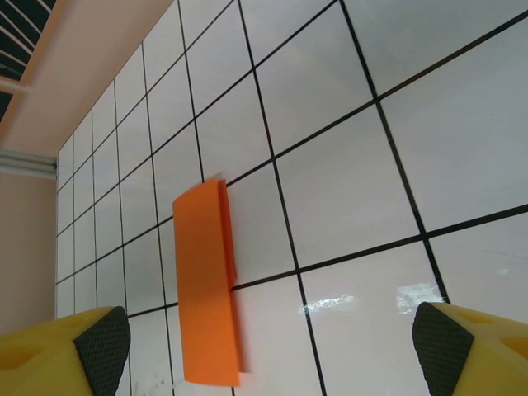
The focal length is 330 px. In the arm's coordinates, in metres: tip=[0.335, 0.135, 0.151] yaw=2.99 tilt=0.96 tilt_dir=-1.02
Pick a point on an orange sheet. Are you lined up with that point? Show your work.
Orange sheet: pixel (206, 274)
Going straight down, the gripper lands at: (431, 292)
Gap right in the image ≈ -0.212 m
Gap up in the image ≈ 0.011 m
Image right, in the arm's axes = (cos(yaw), sin(yaw)) = (cos(2.99), sin(2.99)) = (-0.989, 0.151)
Image up, in the arm's axes = (-sin(yaw), cos(yaw)) = (-0.151, -0.989)
Move = gap right × image right + gap up × image up = -0.212 × (-0.989, 0.151) + 0.011 × (-0.151, -0.989) = (0.208, -0.043) m
Goal = tip + move = (0.335, 0.135) + (0.208, -0.043) = (0.543, 0.092) m
Length of the move = √(0.208² + (-0.043)²) = 0.212 m
Lined up (within 0.02 m)? 0.212 ≥ 0.02, so no
